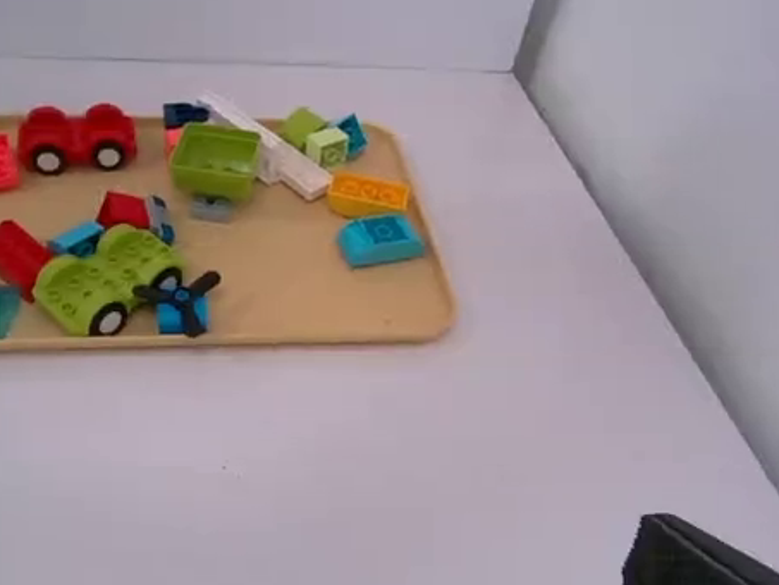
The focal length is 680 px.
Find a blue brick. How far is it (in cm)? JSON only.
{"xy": [380, 240], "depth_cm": 51.7}
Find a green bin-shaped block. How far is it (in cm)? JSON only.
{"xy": [217, 160], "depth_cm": 54.9}
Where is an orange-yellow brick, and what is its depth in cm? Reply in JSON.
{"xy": [370, 193], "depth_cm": 55.3}
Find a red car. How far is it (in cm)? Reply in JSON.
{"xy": [78, 140], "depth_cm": 55.9}
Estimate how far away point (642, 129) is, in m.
0.599
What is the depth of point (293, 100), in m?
0.689
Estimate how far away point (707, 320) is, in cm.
52.3
